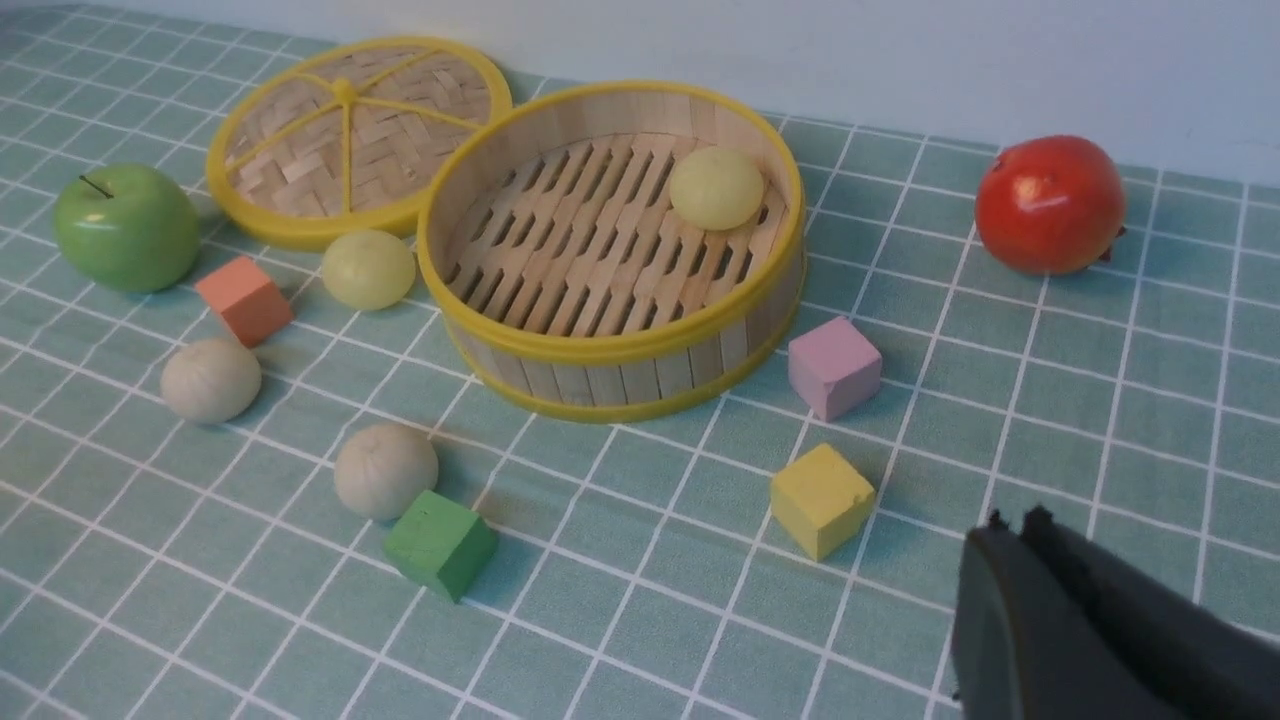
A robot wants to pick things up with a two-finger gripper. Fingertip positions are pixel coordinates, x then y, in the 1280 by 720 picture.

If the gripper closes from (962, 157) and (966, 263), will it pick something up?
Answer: No

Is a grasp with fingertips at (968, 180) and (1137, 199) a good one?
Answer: Yes

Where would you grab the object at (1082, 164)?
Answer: [[962, 198], [1141, 206]]

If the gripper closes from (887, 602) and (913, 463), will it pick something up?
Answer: No

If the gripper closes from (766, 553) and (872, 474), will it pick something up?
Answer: Yes

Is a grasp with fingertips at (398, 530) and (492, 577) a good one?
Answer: Yes

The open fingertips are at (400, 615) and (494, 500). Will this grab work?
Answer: Yes

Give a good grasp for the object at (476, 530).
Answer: [[379, 549], [513, 554]]

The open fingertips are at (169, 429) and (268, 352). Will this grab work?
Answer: Yes

